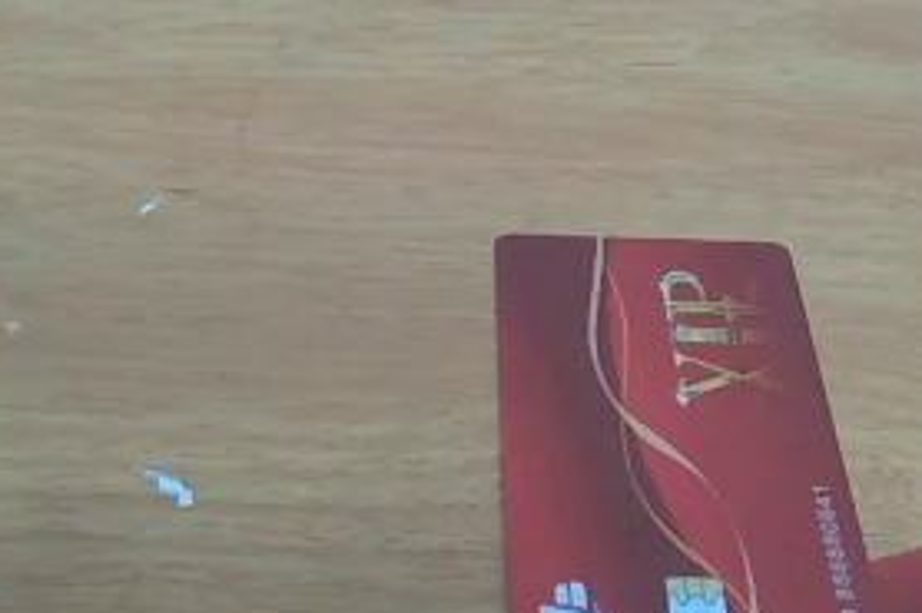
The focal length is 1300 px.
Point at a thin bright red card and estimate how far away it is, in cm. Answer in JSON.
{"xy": [684, 548], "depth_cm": 19.5}
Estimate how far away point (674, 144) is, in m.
0.257
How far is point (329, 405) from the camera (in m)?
0.211
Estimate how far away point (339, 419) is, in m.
0.209
